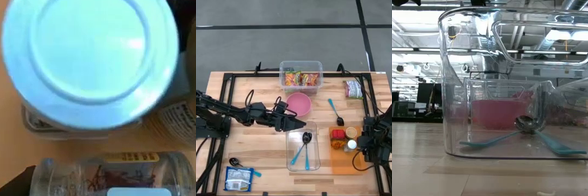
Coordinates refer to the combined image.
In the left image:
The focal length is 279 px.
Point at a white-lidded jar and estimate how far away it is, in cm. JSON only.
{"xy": [89, 53], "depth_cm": 7.1}
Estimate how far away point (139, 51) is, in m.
0.072
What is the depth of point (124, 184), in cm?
8.2
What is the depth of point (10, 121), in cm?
17.8
